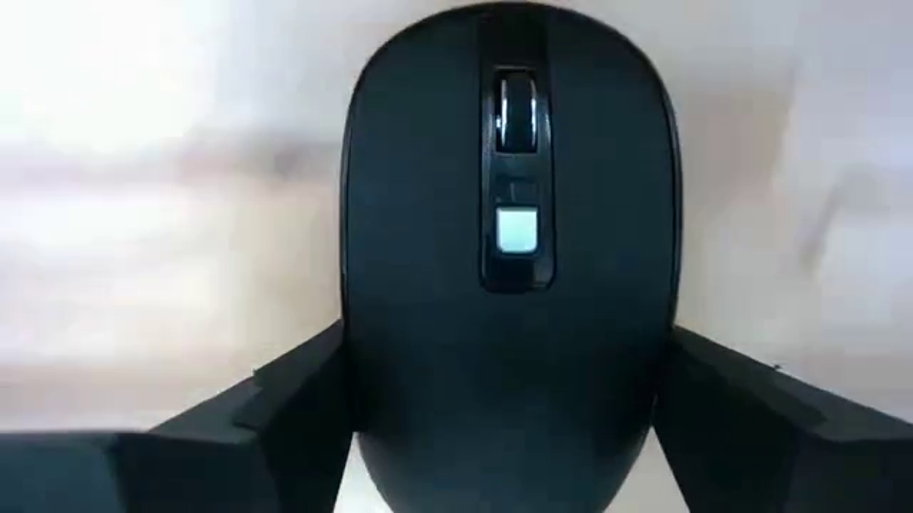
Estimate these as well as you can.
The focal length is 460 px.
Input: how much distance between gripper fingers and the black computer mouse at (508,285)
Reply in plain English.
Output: Something like 3.0 cm.
